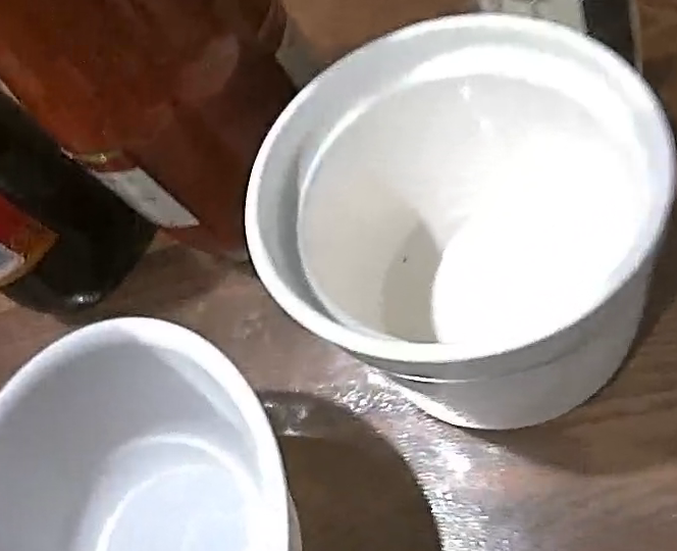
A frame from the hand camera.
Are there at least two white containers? Yes, there are two white containers in view.
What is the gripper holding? Nothing that can be seen
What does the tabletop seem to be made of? Wood or wood-look material
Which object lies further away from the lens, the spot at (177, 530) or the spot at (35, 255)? spot at (35, 255)
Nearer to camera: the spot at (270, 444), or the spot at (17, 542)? spot at (270, 444)
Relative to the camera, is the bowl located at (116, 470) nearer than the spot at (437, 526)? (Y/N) N.
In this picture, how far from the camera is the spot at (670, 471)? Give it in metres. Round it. 0.13
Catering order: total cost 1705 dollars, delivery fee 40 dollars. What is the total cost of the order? The total cost is 1705 dollars.
